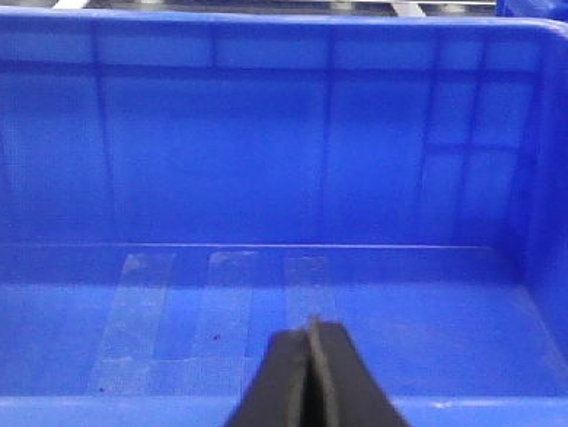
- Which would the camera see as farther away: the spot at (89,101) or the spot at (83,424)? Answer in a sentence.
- Of the spot at (89,101) and the spot at (83,424), the one sitting further away is the spot at (89,101).
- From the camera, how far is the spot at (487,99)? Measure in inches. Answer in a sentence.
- Seen from the camera, the spot at (487,99) lies at a depth of 17.4 inches.
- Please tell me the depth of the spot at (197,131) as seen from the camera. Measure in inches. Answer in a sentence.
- The spot at (197,131) has a depth from the camera of 17.6 inches.
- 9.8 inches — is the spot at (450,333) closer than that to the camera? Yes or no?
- no
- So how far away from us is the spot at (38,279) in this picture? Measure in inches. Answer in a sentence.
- The distance between the lens and the spot at (38,279) is 18.0 inches.
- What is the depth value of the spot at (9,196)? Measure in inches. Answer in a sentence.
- Seen from the camera, the spot at (9,196) lies at a depth of 18.4 inches.
